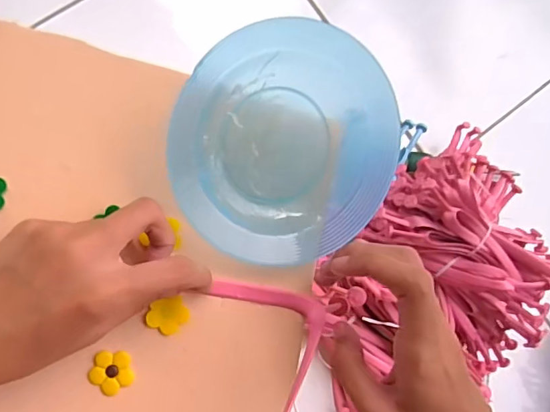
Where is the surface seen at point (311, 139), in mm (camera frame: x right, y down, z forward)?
(20, -39, 288)

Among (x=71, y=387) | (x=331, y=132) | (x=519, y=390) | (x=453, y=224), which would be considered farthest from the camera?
(x=519, y=390)

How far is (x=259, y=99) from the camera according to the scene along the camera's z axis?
0.272m

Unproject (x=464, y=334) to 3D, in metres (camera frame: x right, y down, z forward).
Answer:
(0.195, 0.136, 0.523)

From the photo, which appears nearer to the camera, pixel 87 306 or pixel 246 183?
pixel 87 306

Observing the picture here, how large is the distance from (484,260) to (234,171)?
1.123 ft

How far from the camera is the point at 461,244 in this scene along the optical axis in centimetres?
50.7

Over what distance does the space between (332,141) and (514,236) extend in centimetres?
36.3

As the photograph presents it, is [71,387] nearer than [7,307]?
No

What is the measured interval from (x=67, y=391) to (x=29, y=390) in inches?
0.80

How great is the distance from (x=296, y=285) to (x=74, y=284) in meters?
0.133

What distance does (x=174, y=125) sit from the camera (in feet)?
0.785

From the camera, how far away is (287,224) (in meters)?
0.284

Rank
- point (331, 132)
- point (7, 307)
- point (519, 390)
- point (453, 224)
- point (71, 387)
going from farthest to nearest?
point (519, 390) → point (453, 224) → point (331, 132) → point (71, 387) → point (7, 307)

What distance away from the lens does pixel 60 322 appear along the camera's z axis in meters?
0.198

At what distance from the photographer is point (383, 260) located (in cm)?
23.3

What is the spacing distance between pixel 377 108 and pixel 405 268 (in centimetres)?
9.7

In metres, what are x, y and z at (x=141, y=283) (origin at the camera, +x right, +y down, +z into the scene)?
(-0.063, 0.036, 0.214)

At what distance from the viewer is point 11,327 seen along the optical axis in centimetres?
19.5

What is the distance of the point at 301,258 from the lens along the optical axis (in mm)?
285

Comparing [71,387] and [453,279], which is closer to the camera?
[71,387]

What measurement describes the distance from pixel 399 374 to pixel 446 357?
0.91 inches

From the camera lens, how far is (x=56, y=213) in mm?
251
